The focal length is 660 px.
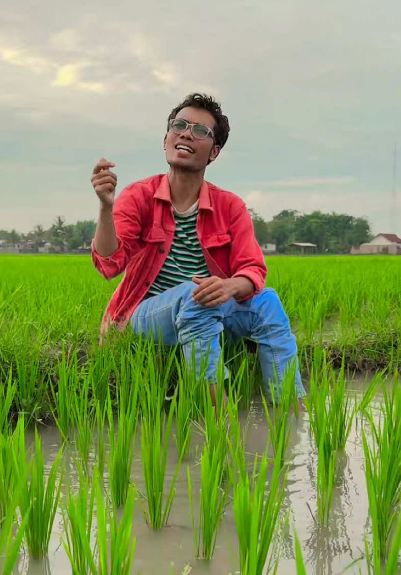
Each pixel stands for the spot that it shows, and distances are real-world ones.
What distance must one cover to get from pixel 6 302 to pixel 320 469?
7.92ft

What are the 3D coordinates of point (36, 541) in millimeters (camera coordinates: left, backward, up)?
(363, -1448, -563)

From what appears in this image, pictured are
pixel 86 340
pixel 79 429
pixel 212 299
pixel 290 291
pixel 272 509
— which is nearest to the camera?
pixel 272 509

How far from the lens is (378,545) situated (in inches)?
52.2

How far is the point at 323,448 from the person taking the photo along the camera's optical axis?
1663 millimetres

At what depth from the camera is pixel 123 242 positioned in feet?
9.17

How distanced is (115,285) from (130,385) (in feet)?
10.4

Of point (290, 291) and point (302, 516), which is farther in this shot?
point (290, 291)

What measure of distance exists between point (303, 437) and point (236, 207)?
108 centimetres

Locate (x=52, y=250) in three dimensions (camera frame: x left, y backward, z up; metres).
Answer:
(8.92, -40.67, 2.21)

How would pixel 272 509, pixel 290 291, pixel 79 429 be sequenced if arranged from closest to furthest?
pixel 272 509, pixel 79 429, pixel 290 291

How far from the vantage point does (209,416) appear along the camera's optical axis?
1859 mm

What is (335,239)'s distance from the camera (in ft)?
177

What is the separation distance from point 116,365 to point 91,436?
47 centimetres

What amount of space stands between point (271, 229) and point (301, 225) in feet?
26.3

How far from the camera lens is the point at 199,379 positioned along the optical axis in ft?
7.72

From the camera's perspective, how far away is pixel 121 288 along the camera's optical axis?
3081 mm

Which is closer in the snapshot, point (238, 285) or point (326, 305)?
point (238, 285)

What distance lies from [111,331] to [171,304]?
0.33 metres

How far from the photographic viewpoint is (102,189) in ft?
7.87

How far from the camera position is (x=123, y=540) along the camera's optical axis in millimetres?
1114

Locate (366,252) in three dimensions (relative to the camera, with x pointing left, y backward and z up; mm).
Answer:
(-14421, -57156, 3054)

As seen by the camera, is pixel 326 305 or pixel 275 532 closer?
pixel 275 532
